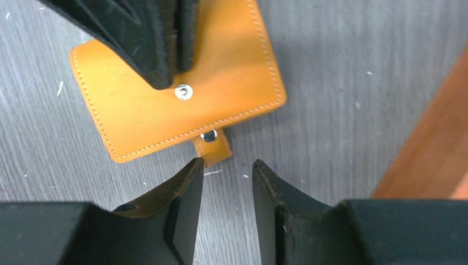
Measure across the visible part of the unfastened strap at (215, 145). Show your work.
Physical size ≈ 2.0 cm
Edge pixels: (198, 153), (227, 140)
Size in pixels = √((227 − 198)² + (153 − 140)²) = 32 px
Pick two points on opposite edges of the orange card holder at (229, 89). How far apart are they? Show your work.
Physical size ≈ 10.3 cm
Edge pixels: (95, 123), (274, 57)
Size in pixels = √((274 − 95)² + (123 − 57)²) = 191 px
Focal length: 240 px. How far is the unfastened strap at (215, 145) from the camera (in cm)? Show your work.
Depth = focal length × physical size ÷ size in pixels = 240 × 2.0 ÷ 32 = 15.0 cm
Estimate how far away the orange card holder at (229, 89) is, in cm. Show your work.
Depth = focal length × physical size ÷ size in pixels = 240 × 10.3 ÷ 191 = 12.9 cm
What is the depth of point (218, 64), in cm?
12.4
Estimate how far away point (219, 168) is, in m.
0.17
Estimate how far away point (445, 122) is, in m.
0.14
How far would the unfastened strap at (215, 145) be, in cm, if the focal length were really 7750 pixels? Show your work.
Depth = focal length × physical size ÷ size in pixels = 7750 × 2.0 ÷ 32 = 484.4 cm
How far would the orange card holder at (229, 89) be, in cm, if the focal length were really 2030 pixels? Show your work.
Depth = focal length × physical size ÷ size in pixels = 2030 × 10.3 ÷ 191 = 109.5 cm
